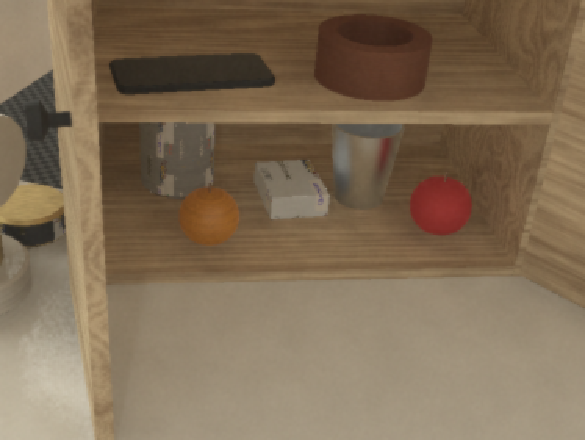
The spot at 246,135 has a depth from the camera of 1.123 metres.
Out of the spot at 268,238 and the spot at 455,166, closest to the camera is the spot at 268,238.
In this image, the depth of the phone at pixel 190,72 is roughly 0.831 metres.
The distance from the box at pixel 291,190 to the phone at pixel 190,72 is 0.206 metres.
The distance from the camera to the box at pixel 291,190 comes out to 0.975 metres.
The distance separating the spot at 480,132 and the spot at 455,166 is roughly 0.095 metres.
